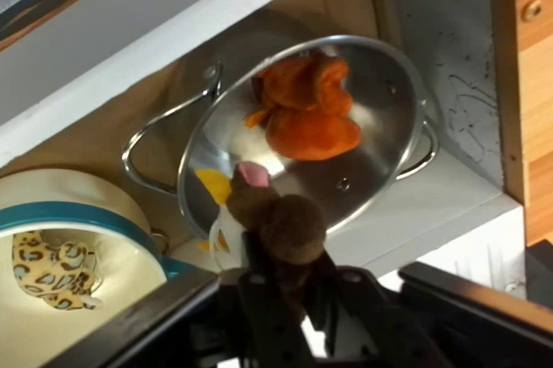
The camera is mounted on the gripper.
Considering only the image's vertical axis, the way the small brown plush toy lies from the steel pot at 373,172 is down.
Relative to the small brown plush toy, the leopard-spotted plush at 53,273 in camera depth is farther.
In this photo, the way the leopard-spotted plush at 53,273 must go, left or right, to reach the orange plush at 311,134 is right.
